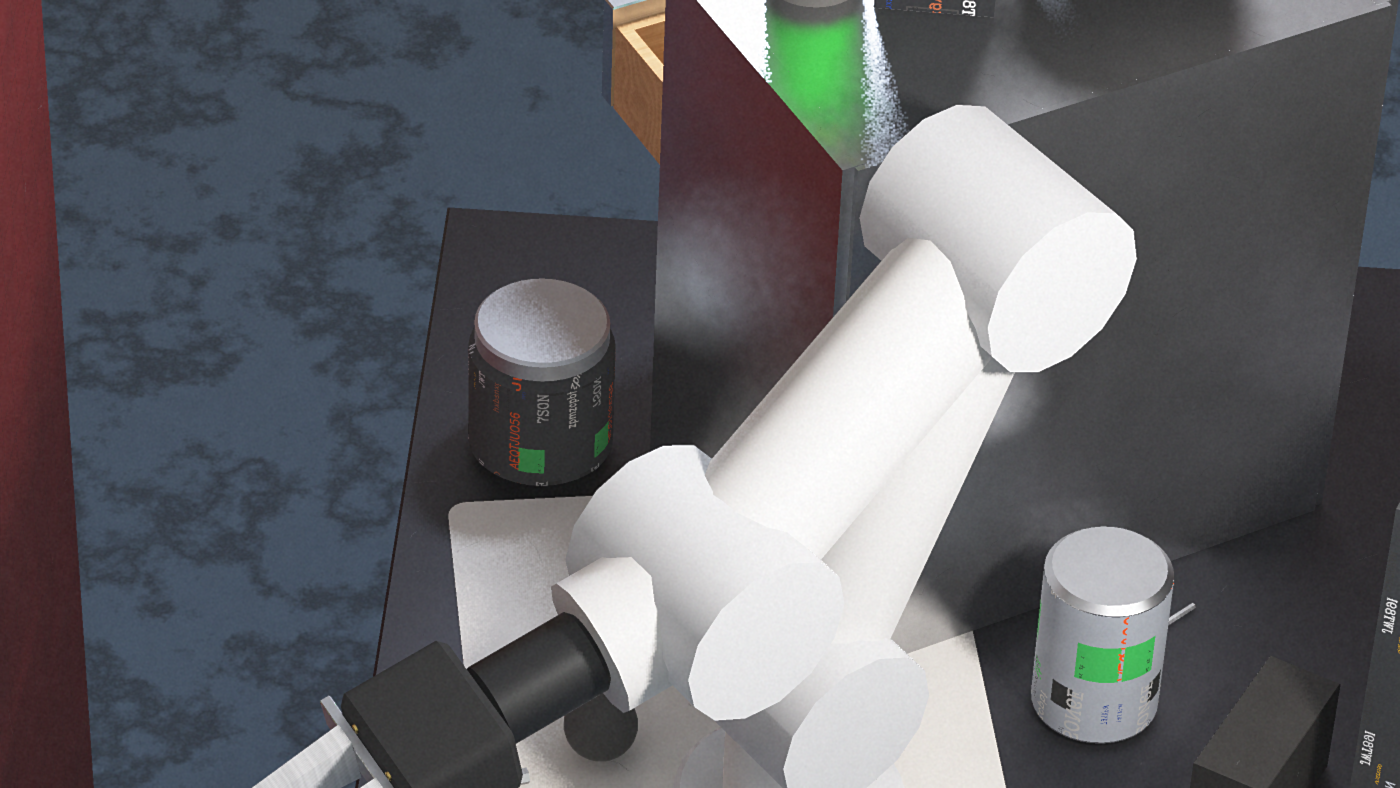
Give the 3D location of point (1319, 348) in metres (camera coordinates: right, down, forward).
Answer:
(0.366, -0.027, 3.010)

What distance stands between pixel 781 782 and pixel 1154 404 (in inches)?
14.30

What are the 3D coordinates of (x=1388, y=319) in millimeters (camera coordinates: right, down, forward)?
(438, -47, 3244)

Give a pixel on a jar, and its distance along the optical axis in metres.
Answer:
(541, 382), 3.043 metres

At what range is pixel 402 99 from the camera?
4.494m

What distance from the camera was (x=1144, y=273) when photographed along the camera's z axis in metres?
2.891

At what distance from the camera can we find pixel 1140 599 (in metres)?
2.882

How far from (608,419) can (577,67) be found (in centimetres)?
147.5

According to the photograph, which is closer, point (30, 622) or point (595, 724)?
point (595, 724)

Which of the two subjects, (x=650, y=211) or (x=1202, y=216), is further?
(x=650, y=211)

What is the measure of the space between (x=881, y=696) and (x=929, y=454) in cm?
14.8

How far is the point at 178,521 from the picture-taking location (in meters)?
4.076

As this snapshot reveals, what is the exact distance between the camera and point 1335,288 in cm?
298.3

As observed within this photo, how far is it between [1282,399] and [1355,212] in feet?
0.445

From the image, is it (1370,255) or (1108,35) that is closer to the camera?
(1108,35)

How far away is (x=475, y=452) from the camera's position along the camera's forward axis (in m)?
3.106

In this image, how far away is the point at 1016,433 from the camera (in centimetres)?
292.4

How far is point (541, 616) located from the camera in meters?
3.014
